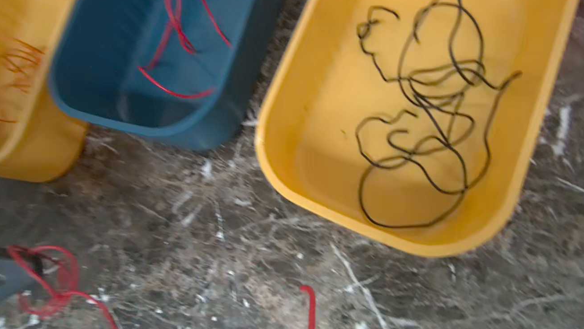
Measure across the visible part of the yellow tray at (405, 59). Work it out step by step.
True size ≈ 16.2 cm
Edges: (297, 26), (546, 103)
Apparent size = √((546 - 297)² + (103 - 26)²) = 261 px
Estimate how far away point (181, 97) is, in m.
0.276
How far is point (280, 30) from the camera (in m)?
0.294
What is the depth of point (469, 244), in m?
0.164
